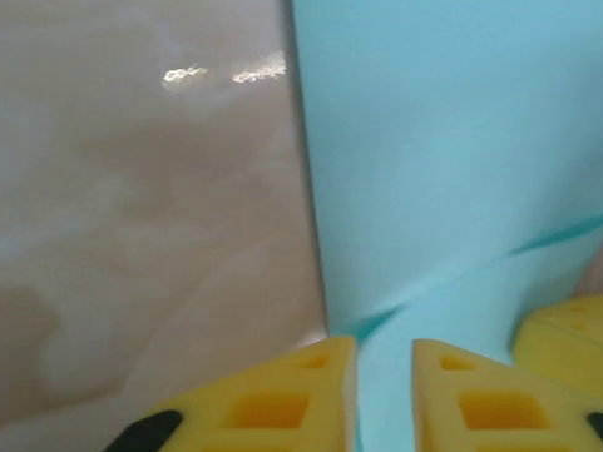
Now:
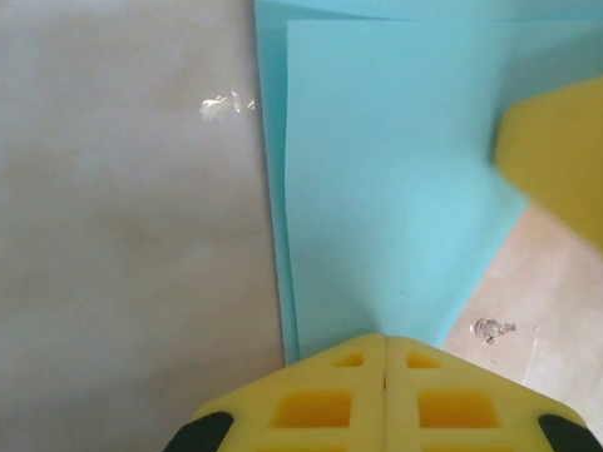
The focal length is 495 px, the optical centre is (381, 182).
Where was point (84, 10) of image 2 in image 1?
[241, 283]
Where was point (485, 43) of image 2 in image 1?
[509, 241]
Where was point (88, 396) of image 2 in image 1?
out of view
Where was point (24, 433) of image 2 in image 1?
out of view
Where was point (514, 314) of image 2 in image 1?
hidden
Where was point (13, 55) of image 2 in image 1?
[194, 323]
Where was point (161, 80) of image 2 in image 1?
[286, 319]
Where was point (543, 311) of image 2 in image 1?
hidden
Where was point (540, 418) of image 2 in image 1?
on the gripper
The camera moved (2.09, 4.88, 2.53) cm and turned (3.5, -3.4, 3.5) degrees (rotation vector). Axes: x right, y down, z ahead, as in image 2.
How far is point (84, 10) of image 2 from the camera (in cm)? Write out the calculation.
Same point in image 1: (241, 283)
Lens distortion: small
Corrected for the turn = (241, 283) rotated by (-3.5, 3.4, -3.5) degrees = (278, 321)
Disparity in y = 321 - 10 = 311 px
Pixels from centre = 321 - 182 = 139 px
Depth = (focal length × move down - pixels from centre × move ahead) / disparity = (495 × 4.88 - 139 × 2.53) / 311 = (2415.6 - 351.67) / 311 = 2063.93 / 311 = 6.6 cm
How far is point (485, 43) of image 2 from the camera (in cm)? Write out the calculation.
Same point in image 1: (509, 241)
Lens distortion: small
Corrected for the turn = (509, 241) rotated by (-3.5, 3.4, -3.5) degrees = (547, 264)
Disparity in y = 264 - 43 = 221 px
Pixels from centre = 264 - 182 = 82 px
Depth = (focal length × move down - pixels from centre × move ahead) / disparity = (495 × 4.88 - 82 × 2.53) / 221 = (2415.6 - 207.46) / 221 = 2208.14 / 221 = 10.0 cm
